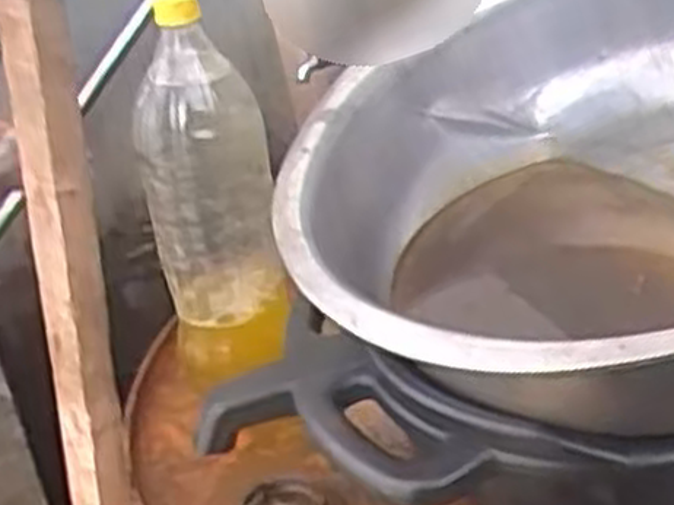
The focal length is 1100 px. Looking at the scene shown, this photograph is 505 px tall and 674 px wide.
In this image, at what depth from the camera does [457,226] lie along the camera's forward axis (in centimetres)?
91.8

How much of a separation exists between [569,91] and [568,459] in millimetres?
420

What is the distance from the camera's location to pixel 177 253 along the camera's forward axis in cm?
86.3

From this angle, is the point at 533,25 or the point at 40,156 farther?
the point at 533,25

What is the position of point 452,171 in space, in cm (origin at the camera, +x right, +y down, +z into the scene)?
(9.6, -6.7, 90.6)

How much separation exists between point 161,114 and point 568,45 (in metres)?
0.356

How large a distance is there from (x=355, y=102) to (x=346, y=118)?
20mm

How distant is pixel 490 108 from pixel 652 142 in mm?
145

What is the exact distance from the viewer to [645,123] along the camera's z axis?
37.43 inches

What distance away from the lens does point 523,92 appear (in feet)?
3.124

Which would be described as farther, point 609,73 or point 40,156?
point 609,73

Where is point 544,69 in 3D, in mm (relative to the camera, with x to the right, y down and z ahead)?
(183, -162, 950)

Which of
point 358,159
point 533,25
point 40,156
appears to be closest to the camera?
point 40,156

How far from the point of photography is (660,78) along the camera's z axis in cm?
94.9

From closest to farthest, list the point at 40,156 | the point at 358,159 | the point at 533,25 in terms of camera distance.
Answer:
the point at 40,156 < the point at 358,159 < the point at 533,25

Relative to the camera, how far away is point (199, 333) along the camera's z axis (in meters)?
0.900

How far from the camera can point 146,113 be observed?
847 millimetres

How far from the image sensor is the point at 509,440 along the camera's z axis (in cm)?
64.3

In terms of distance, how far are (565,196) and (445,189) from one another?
10.2cm

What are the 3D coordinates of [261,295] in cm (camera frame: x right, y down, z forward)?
(-6.0, 3.4, 93.5)

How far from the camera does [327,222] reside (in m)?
0.847

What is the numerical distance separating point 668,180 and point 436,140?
194 millimetres
